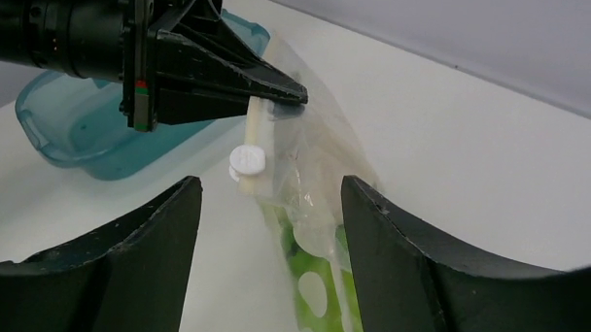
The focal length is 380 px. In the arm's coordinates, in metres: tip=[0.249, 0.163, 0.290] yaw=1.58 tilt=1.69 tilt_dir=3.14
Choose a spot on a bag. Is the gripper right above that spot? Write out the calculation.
Bag: pixel (294, 160)
Going straight down, the gripper lands at: (271, 192)
Gap right in the picture ≈ 0.010 m
Gap up in the picture ≈ 0.026 m
Picture right, in the arm's axes = (cos(yaw), sin(yaw)) = (cos(1.58), sin(1.58)) = (-0.009, 1.000)
Picture up, in the arm's axes = (-sin(yaw), cos(yaw)) = (-1.000, -0.009)
Move = gap right · picture right + gap up · picture up = 0.010 · (-0.009, 1.000) + 0.026 · (-1.000, -0.009) = (-0.026, 0.010) m
Target = tip + move = (0.249, 0.163) + (-0.026, 0.010) = (0.223, 0.173) m
Distance to move = √((-0.026)² + 0.010²) = 0.028 m
Lined up (within 0.02 m)? 0.028 ≥ 0.02, so no
